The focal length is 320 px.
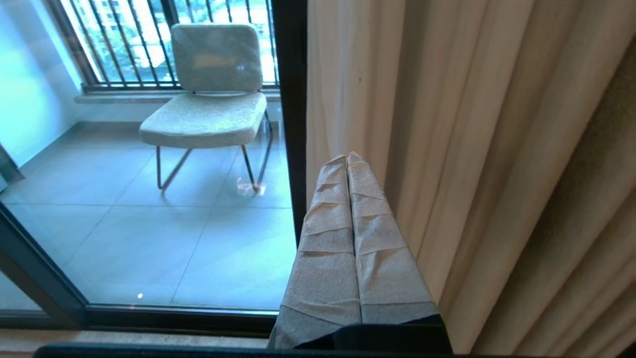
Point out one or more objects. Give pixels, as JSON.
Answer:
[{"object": "curtains", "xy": [472, 125]}]

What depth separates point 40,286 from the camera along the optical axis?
3.442 feet

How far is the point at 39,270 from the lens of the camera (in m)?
1.041

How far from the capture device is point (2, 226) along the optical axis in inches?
36.41

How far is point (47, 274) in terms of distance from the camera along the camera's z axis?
3.510 ft
